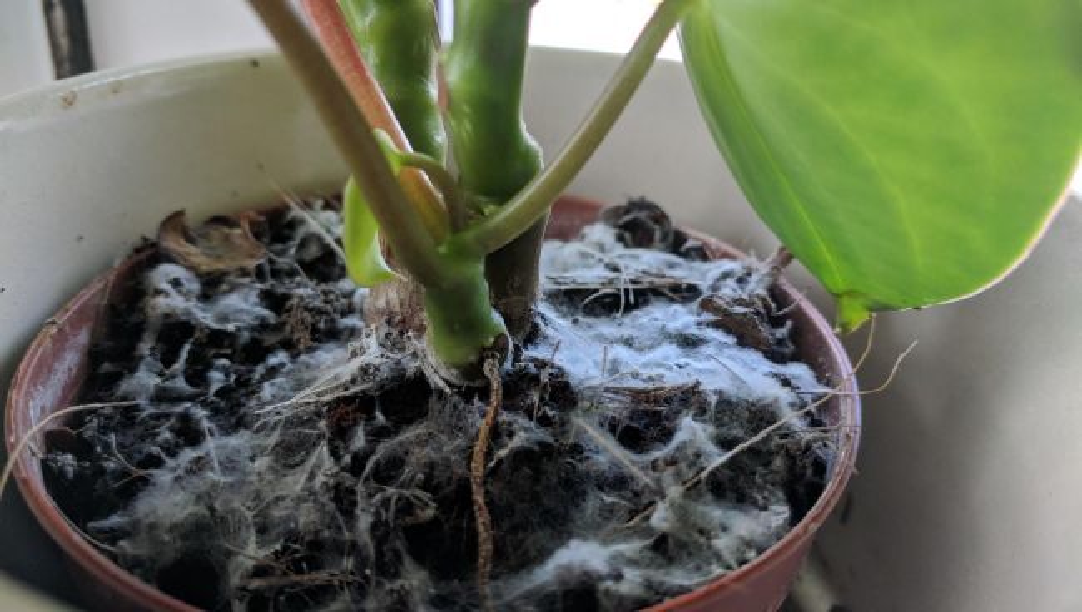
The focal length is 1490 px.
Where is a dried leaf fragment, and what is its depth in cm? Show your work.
Pixel: (210, 243)
Edges: (158, 236), (265, 250)
Size in the image = √((265 − 158)² + (250 − 236)²) = 108 px
Real size ≈ 1.9 cm
Depth = focal length × real size / size in the image = 1490 × 1.9 / 108 = 26.2 cm
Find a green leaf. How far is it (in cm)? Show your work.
Pixel: (362, 240)
Edges: (348, 180), (373, 285)
Size in the image = √((373 − 348)² + (285 − 180)²) = 108 px
Real size ≈ 1.4 cm
Depth = focal length × real size / size in the image = 1490 × 1.4 / 108 = 19.3 cm
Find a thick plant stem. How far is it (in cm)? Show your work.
Pixel: (516, 278)
Edges: (510, 335), (545, 215)
Size in the image = √((545 − 510)² + (335 − 215)²) = 125 px
Real size ≈ 1.8 cm
Depth = focal length × real size / size in the image = 1490 × 1.8 / 125 = 21.5 cm
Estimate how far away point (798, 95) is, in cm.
18.9
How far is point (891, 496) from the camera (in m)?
0.254
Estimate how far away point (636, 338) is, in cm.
24.2
